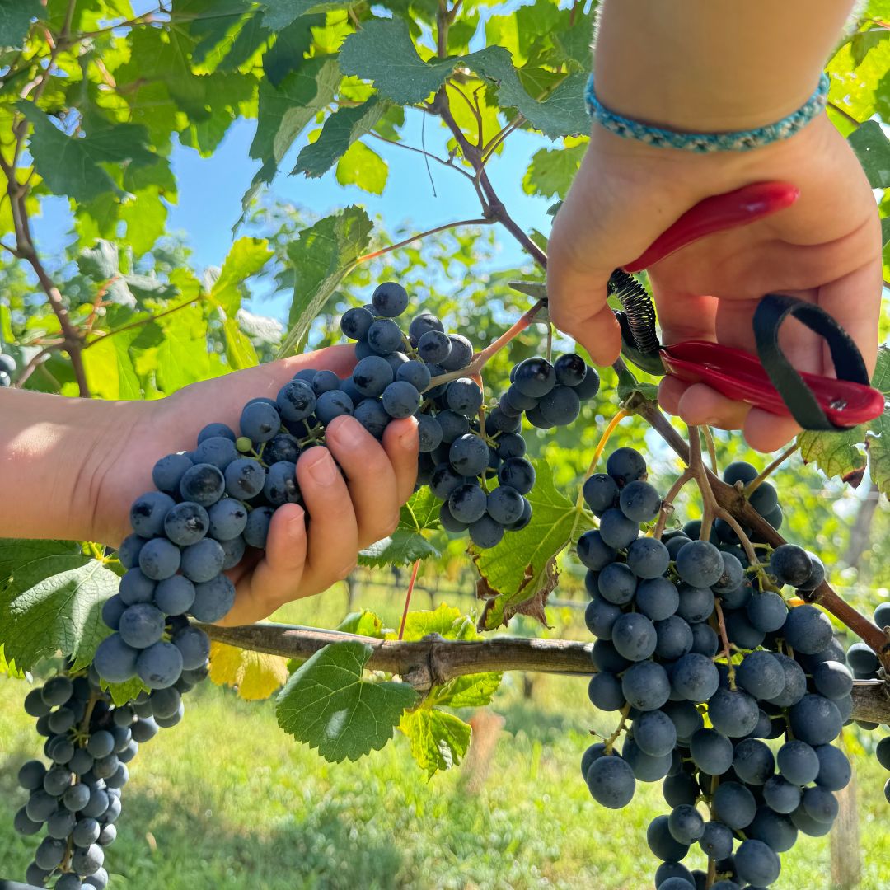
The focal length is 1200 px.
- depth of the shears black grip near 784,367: 0.29 m
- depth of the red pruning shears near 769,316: 0.29 m
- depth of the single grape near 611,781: 0.33 m
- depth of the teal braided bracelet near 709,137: 0.27 m
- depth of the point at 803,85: 0.26 m
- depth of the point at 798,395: 0.29 m
